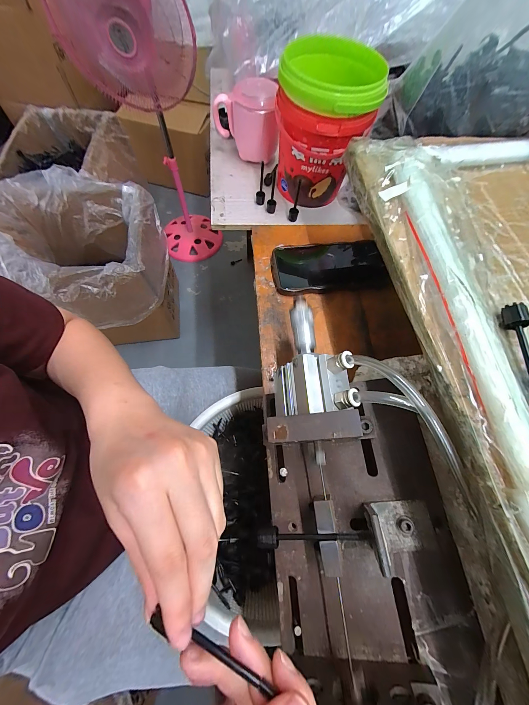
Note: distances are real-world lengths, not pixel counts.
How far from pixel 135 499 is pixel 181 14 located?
40.50 inches

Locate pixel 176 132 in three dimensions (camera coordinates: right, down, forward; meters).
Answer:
(-0.391, -0.977, 1.128)

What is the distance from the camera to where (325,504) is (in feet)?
0.677

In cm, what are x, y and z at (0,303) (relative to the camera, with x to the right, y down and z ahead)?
(-21.6, -4.0, 20.7)

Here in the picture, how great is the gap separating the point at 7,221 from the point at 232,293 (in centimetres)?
75.5

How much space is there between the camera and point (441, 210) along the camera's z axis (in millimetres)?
223

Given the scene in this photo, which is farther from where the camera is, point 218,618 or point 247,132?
point 247,132

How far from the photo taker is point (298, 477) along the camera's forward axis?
24.5cm

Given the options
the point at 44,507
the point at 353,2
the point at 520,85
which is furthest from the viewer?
the point at 353,2

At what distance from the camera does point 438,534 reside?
0.666ft

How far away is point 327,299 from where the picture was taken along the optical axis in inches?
13.95

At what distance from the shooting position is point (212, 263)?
48.93 inches

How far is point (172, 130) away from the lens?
111.5 cm

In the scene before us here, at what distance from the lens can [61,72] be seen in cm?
110.5

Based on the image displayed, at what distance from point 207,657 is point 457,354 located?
0.772 feet

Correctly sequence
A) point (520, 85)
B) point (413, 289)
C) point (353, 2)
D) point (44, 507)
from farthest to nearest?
point (353, 2) > point (520, 85) > point (44, 507) > point (413, 289)

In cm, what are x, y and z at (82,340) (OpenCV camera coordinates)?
(-18.8, -1.2, 26.3)

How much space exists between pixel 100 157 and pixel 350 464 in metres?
1.201

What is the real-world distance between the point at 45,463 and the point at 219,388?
29.2 cm

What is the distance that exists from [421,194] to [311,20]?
0.383 meters

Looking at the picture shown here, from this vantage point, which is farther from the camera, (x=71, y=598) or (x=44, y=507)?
(x=71, y=598)

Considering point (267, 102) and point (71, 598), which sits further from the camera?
point (267, 102)

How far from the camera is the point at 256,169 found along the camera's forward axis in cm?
45.3
